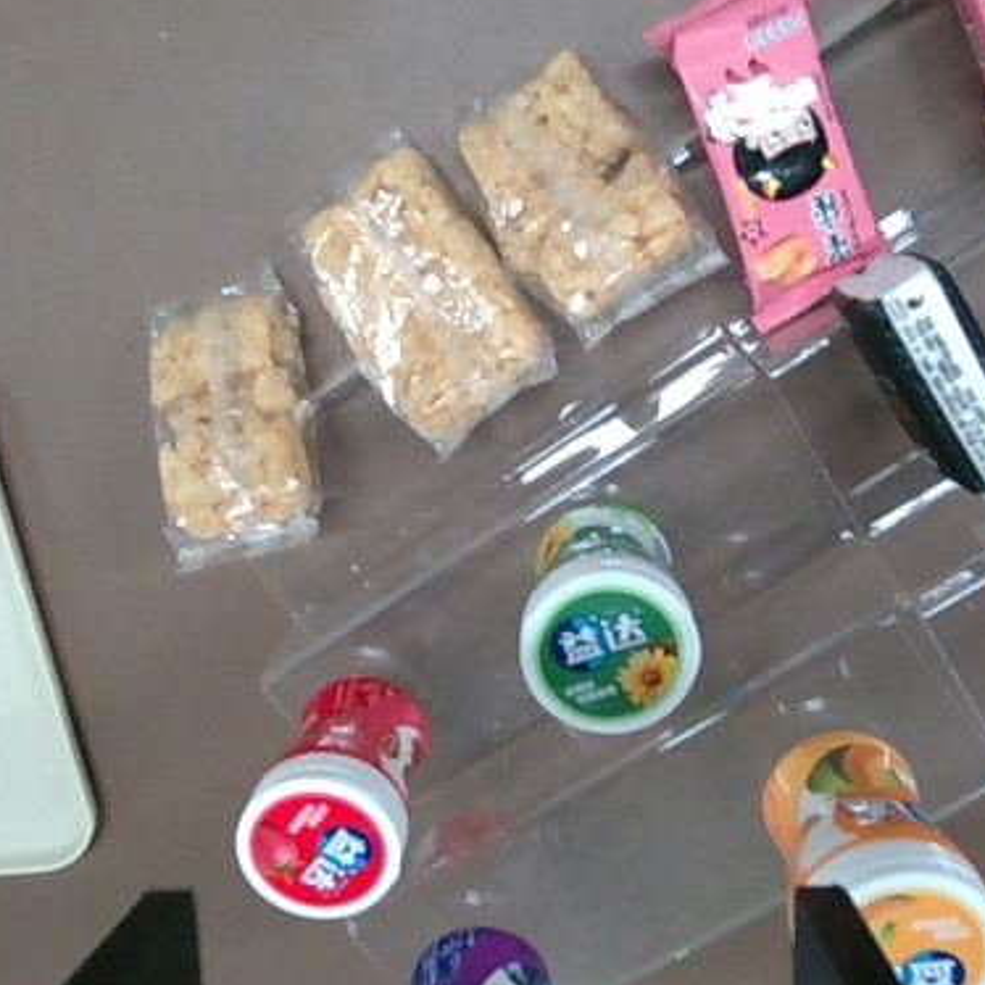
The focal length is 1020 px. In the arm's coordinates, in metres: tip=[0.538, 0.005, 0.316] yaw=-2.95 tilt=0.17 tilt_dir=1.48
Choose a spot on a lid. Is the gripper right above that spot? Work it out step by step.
Lid: pixel (322, 830)
Where the gripper would land: (565, 566)
Error right in the picture ≈ -0.080 m
Error up in the picture ≈ -0.087 m
Picture right, in the arm's axes = (cos(yaw), sin(yaw)) = (cos(-2.95), sin(-2.95)) = (-0.982, -0.190)
Picture up, in the arm's axes = (-sin(yaw), cos(yaw)) = (0.190, -0.982)
Move = error right · picture right + error up · picture up = -0.080 · (-0.982, -0.190) + (-0.087) · (0.190, -0.982) = (0.062, 0.101) m
Target = tip + move = (0.538, 0.005) + (0.062, 0.101) = (0.600, 0.106) m
Distance to move = √(0.062² + 0.101²) = 0.119 m
Lined up (within 0.02 m)? 0.119 ≥ 0.02, so no
